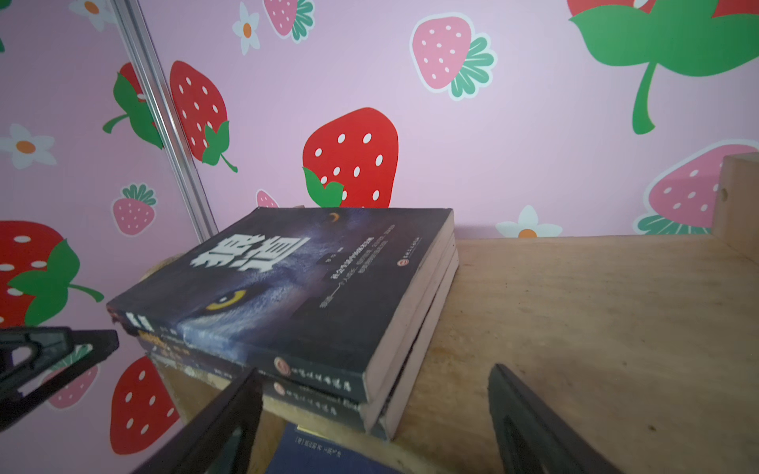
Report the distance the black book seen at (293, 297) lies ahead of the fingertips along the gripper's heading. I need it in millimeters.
42

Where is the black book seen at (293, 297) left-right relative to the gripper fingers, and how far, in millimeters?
41 to the left

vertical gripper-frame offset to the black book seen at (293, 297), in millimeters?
2 up

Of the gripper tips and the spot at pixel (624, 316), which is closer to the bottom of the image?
the gripper tips

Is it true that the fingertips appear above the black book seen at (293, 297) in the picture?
no

